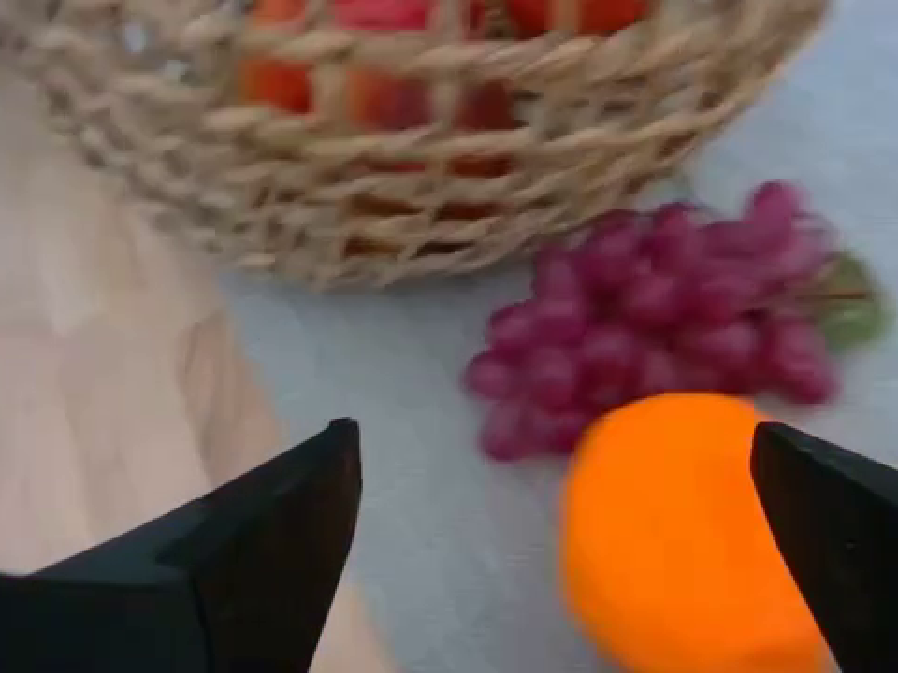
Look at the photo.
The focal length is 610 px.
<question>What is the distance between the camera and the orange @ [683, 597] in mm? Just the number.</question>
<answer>131</answer>
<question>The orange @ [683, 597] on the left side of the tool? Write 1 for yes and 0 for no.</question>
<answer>0</answer>
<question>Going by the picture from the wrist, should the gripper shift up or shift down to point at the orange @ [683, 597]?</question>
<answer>down</answer>
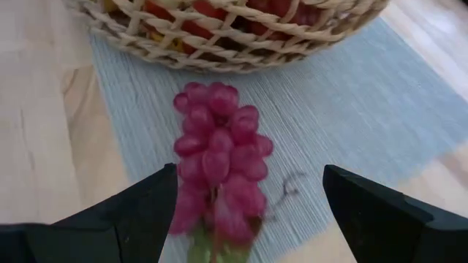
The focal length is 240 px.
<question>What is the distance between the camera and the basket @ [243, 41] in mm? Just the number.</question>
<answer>160</answer>
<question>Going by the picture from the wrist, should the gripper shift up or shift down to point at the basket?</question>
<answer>up</answer>
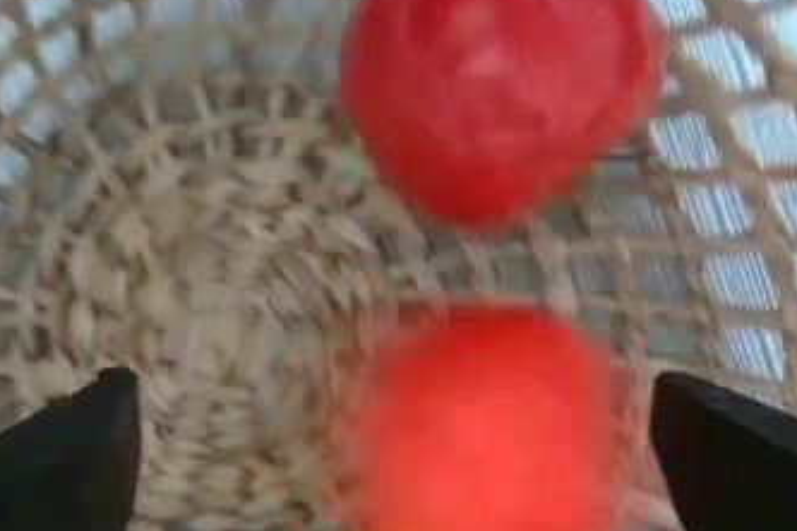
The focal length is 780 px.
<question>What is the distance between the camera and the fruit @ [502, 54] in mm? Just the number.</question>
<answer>161</answer>
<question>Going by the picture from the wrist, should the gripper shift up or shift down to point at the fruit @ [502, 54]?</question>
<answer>up</answer>
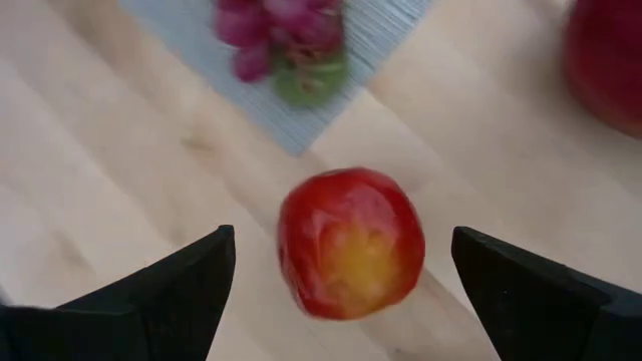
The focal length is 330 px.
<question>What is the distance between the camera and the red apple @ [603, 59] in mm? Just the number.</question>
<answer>115</answer>
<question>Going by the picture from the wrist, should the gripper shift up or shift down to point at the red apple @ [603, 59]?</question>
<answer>up</answer>
